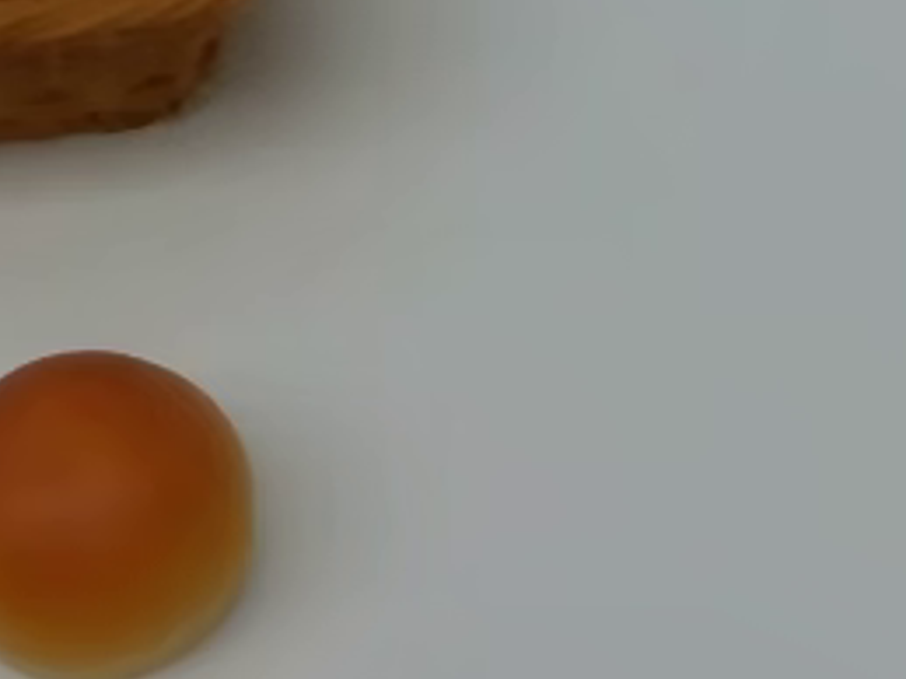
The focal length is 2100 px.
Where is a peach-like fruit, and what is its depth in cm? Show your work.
Location: (89, 516)
Edges: (17, 368), (164, 662)
Size in pixels = sqrt((164 - 17)**2 + (662 - 368)**2) = 329 px
True size ~ 6.8 cm
Distance from the camera = focal length * true size / size in pixels = 2100 * 6.8 / 329 = 43.4 cm
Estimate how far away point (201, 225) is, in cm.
53.2
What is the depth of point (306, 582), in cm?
45.6
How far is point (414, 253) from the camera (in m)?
0.523
